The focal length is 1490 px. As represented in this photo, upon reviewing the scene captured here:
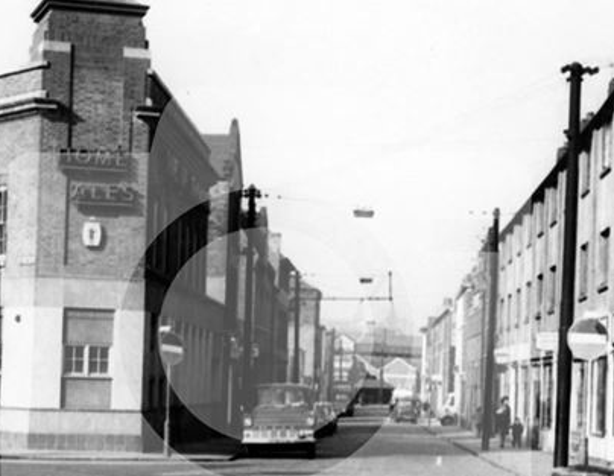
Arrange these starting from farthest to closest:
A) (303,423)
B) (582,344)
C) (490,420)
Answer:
(490,420) > (303,423) > (582,344)

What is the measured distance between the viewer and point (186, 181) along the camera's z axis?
46.6m

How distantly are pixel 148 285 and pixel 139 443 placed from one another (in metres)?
4.62

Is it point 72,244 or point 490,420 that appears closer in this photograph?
point 72,244

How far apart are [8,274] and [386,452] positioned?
39.5 ft

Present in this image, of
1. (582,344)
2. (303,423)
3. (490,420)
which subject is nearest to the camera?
(582,344)

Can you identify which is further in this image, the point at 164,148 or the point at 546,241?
the point at 546,241

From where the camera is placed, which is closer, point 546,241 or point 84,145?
point 84,145

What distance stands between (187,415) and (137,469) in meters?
13.3

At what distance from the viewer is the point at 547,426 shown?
153 feet

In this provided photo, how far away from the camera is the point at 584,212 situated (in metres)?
43.4

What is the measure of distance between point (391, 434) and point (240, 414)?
53.5 feet

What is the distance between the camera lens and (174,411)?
4269 centimetres

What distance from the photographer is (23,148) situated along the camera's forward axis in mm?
40017

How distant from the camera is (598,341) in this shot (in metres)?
23.0

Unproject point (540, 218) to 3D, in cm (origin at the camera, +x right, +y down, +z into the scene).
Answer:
(868, -71, 5583)

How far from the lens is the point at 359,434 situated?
5613cm

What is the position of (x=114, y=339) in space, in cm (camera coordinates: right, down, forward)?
(-504, 267, 3882)

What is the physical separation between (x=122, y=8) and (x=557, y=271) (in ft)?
57.9

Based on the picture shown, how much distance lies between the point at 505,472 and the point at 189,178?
17071 millimetres

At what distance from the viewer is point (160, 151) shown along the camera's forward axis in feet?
136

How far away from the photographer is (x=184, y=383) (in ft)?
151

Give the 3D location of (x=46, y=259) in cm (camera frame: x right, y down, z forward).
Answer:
(-683, 56, 3885)
